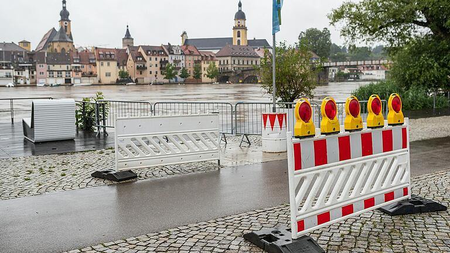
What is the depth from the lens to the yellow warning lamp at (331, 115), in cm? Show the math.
Edge pixels: (330, 96), (330, 133)
True size parallel to the image plane ≈ 37.5 cm
Size in pixels = 133 - 96 = 37 px
Focal length ≈ 520 px
Depth = focal length * true size / size in pixels = 520 * 37.5 / 37 = 527.0 cm
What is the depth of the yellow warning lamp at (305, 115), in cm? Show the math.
Edge pixels: (303, 98), (305, 137)
True size parallel to the image plane ≈ 37.7 cm
Size in pixels = sqrt((305 - 303)^2 + (137 - 98)^2) = 39 px
Depth = focal length * true size / size in pixels = 520 * 37.7 / 39 = 502.7 cm
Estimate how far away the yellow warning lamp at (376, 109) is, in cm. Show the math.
Edge pixels: (375, 94), (374, 128)
True size parallel to the image plane ≈ 38.8 cm
Size in pixels = sqrt((375 - 374)^2 + (128 - 94)^2) = 34 px
Depth = focal length * true size / size in pixels = 520 * 38.8 / 34 = 593.4 cm
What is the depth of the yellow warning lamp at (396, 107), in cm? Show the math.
Edge pixels: (393, 93), (396, 125)
True size parallel to the image plane ≈ 38.7 cm
Size in pixels = sqrt((396 - 393)^2 + (125 - 93)^2) = 32 px
Depth = focal length * true size / size in pixels = 520 * 38.7 / 32 = 628.9 cm
